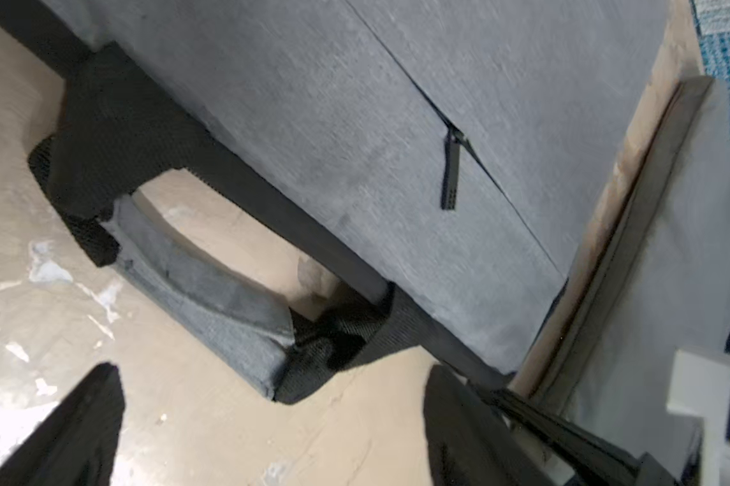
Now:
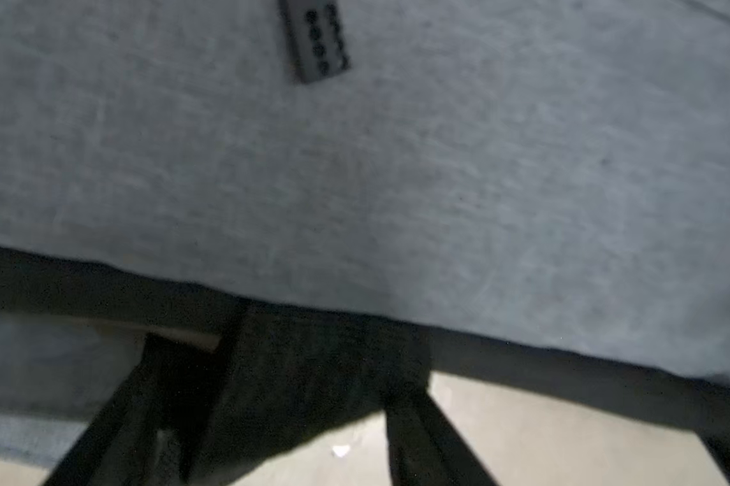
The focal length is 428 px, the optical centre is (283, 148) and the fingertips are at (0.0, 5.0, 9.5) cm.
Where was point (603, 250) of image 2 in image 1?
[485, 298]
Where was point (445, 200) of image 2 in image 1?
[460, 263]
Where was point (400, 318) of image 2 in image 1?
[427, 311]
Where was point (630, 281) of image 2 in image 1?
[488, 314]
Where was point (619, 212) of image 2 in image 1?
[492, 286]
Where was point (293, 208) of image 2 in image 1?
[427, 250]
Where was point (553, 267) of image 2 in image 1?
[474, 299]
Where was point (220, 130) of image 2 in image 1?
[420, 216]
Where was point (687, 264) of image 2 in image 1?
[503, 313]
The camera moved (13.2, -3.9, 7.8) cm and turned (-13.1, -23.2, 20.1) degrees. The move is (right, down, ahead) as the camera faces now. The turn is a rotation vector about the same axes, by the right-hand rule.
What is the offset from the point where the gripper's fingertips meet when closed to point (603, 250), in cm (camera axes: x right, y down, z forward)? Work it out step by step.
In image 1: (485, 298)
Lens distortion: small
With the camera's turn undone = (485, 298) rotated by (13.1, 23.2, -20.1) degrees = (788, 91)
Disparity in x = 788 − 603 = 185 px
Pixels from centre = 788 − 283 = 505 px
Depth = (focal length × move right − pixels from centre × move ahead) / disparity = (428 × 13.2 − 505 × 7.8) / 185 = (5649.6 − 3939) / 185 = 1710.6 / 185 = 9.2 cm
Right of the camera = (x − centre x) × depth / focal length = (603 − 283) × 9.2 / 428 = 6.9 cm
Down from the camera = (y − centre y) × depth / focal length = (250 − 148) × 9.2 / 428 = 2.2 cm
From the fingertips = (right, down, depth) − fingertips = (6.9, 2.2, 9.2) − (0.0, 5.0, 9.5) = (6.9, -2.8, -0.3) cm
If I closed now, would that point be between the fingertips? no
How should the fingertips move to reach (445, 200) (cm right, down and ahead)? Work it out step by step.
In image 1: (460, 263)
Lens distortion: small
With the camera's turn undone = (460, 263) rotated by (13.1, 23.2, -20.1) degrees = (734, 59)
Disparity in x = 734 − 445 = 289 px
Pixels from centre = 734 − 283 = 451 px
Depth = (focal length × move right − pixels from centre × move ahead) / disparity = (428 × 13.2 − 451 × 7.8) / 289 = (5649.6 − 3517.8) / 289 = 2131.8 / 289 = 7.4 cm
Right of the camera = (x − centre x) × depth / focal length = (445 − 283) × 7.4 / 428 = 2.8 cm
Down from the camera = (y − centre y) × depth / focal length = (200 − 148) × 7.4 / 428 = 0.9 cm
From the fingertips = (right, down, depth) − fingertips = (2.8, 0.9, 7.4) − (0.0, 5.0, 9.5) = (2.8, -4.1, -2.1) cm
If I closed now, would that point be between the fingertips? no
